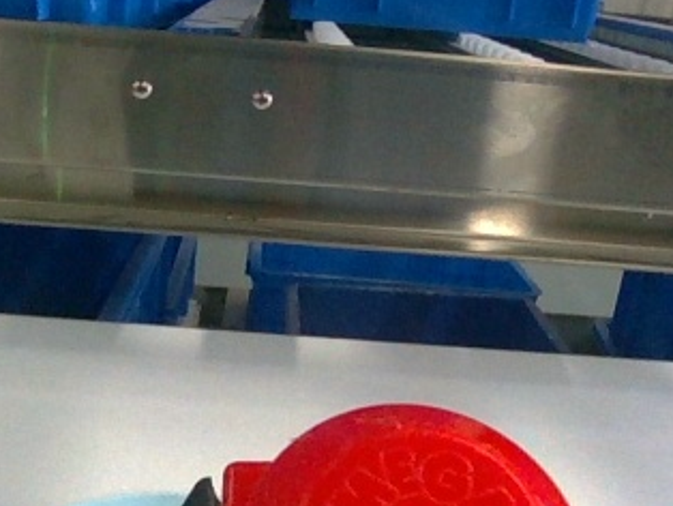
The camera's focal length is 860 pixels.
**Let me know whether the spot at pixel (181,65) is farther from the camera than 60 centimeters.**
no

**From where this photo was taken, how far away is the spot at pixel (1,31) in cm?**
~38.1 centimeters

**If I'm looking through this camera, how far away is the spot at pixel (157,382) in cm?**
~45.3 centimeters

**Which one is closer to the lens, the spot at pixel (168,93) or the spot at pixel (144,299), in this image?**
the spot at pixel (168,93)

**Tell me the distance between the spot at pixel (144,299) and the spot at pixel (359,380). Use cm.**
~28.9 centimeters

